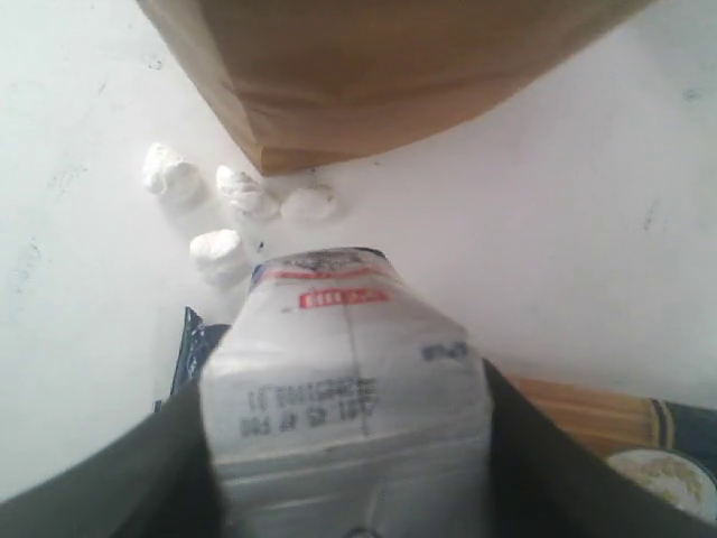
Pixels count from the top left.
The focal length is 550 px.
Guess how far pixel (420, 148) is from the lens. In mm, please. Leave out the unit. 268
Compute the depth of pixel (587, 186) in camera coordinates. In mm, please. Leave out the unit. 278
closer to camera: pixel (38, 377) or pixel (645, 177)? pixel (38, 377)
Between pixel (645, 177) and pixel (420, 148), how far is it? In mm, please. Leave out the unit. 116
